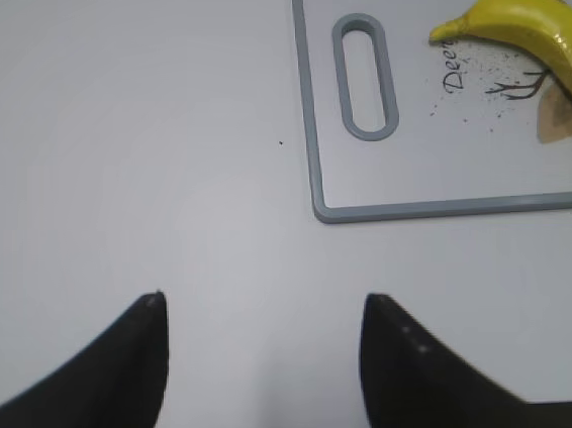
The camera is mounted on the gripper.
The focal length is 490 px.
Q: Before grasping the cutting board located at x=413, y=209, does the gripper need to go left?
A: No
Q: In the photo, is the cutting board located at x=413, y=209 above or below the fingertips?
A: Above
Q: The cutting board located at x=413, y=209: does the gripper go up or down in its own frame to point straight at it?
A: Down
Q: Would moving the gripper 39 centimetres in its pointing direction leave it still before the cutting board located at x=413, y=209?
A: No
